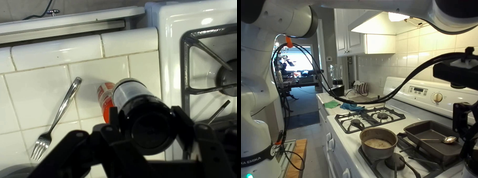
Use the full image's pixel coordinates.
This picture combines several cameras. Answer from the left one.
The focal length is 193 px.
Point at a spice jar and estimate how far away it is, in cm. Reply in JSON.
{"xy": [128, 92], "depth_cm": 18.6}
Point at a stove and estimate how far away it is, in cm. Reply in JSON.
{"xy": [169, 59], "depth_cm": 37.5}
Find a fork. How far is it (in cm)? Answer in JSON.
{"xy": [62, 112], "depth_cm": 36.2}
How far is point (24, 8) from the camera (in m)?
1.121
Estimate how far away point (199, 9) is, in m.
0.357
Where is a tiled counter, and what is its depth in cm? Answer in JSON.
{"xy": [38, 96], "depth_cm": 35.4}
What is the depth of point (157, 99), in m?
0.161
